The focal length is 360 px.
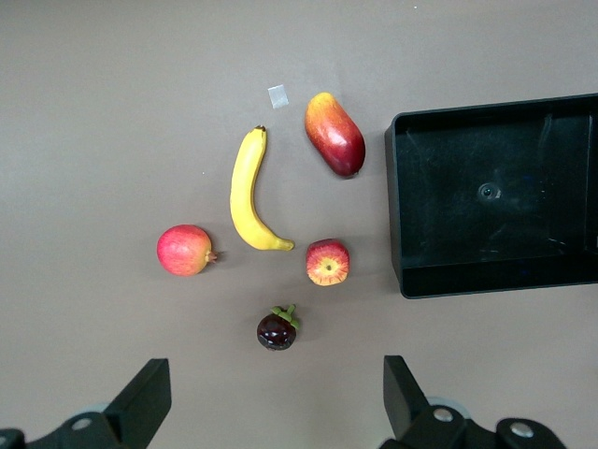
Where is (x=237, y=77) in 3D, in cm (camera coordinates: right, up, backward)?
(-9.4, 22.2, -53.0)

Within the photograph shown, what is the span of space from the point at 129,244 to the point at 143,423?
0.512 m

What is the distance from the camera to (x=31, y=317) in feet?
2.007

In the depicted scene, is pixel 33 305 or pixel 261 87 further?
pixel 33 305

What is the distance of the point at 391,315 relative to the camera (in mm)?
592

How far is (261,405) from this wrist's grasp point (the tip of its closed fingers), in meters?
0.530

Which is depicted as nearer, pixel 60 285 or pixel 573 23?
pixel 573 23

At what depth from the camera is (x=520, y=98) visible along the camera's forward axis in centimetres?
52.4

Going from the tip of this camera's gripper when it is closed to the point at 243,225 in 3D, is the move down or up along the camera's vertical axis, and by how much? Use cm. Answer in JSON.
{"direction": "up", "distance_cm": 6.6}

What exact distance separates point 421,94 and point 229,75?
11.17 inches

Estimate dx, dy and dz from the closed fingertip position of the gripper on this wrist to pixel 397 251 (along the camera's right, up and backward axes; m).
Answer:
(0.140, 0.032, -0.329)

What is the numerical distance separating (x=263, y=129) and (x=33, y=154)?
367mm

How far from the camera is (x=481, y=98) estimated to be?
0.526 metres

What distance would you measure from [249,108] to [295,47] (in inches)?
4.31

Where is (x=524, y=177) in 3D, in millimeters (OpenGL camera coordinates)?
(337, 78, -544)

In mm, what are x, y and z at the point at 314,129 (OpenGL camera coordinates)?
(17, 136, -499)

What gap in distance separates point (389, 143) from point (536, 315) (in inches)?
14.95

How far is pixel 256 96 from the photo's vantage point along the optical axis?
21.06 inches

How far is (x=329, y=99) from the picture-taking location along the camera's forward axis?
499 millimetres

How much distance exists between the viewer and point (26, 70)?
0.536 meters

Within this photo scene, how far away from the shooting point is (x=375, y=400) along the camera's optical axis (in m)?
0.620

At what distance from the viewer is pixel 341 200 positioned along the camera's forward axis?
56.0 cm

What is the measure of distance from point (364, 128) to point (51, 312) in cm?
59.9

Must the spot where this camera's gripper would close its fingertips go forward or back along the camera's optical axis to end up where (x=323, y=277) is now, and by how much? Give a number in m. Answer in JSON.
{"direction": "forward", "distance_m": 0.355}

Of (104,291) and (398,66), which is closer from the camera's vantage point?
(398,66)
